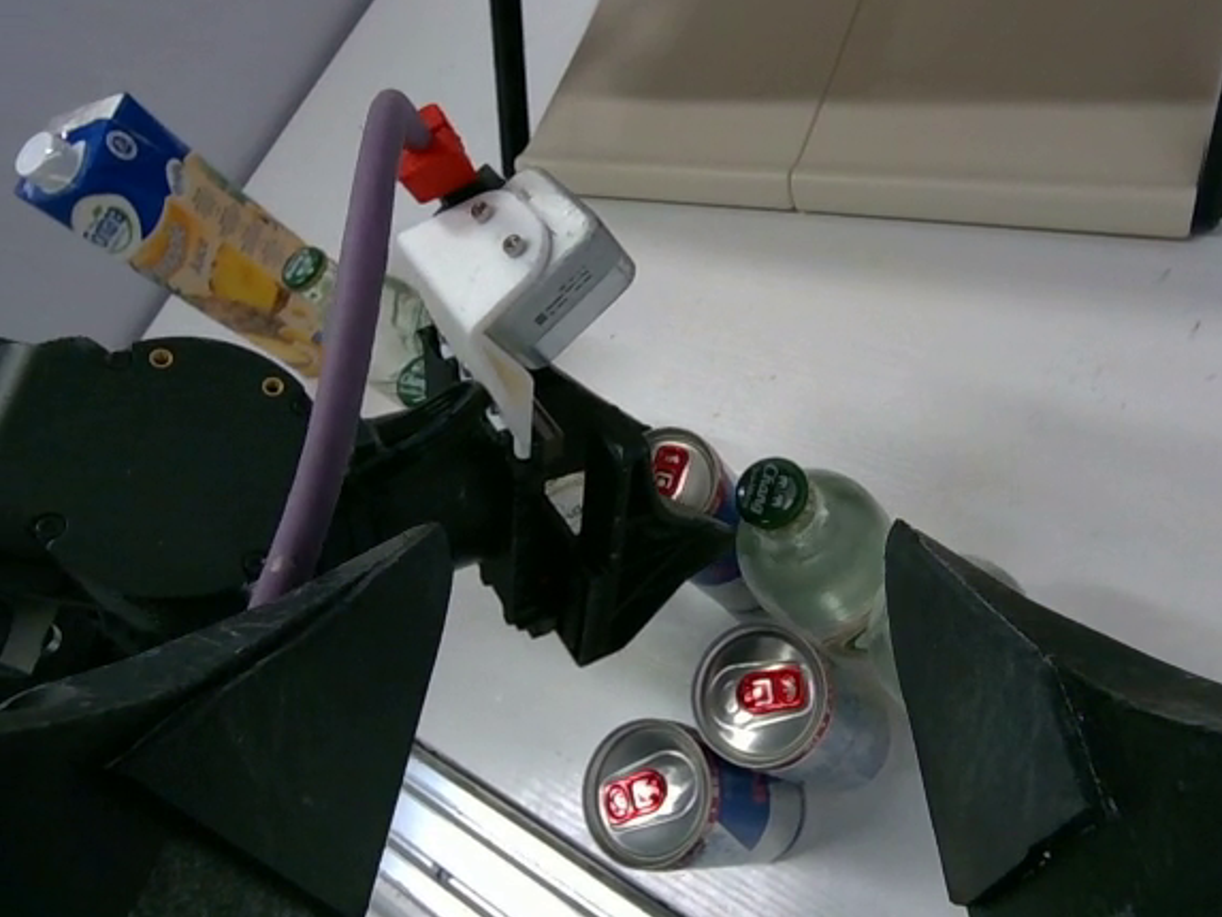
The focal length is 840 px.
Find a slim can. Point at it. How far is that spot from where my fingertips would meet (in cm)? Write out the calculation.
Where the fingertips would meet: at (663, 543), depth ≈ 14.9 cm
Slim can: at (668, 805), depth ≈ 29.7 cm
Forward = object depth − fingertip depth = 29.7 − 14.9 = 14.8 cm
Right of the fingertips ≈ -0.4 cm
Down from the fingertips ≈ 11.2 cm
Straight-line distance = √(forward² + right² + down²) = √(14.8² + (-0.4)² + 11.2²) = 18.6 cm
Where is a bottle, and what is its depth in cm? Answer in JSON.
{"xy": [811, 534], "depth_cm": 29.8}
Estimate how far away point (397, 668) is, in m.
0.124
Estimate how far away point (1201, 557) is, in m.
0.385
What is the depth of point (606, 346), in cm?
56.8
